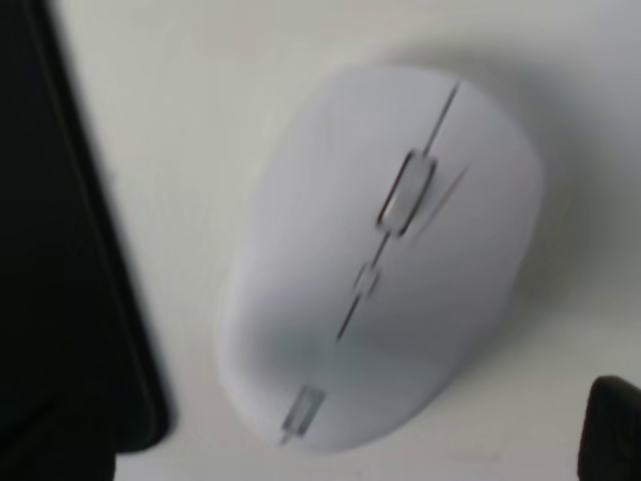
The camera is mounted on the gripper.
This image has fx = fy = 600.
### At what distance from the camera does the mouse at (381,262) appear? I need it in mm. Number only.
127

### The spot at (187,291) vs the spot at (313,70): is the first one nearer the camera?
no

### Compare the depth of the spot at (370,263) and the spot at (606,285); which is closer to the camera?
spot at (370,263)

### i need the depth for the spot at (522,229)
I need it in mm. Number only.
127

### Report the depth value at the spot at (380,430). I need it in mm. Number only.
143

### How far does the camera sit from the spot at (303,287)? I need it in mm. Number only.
131

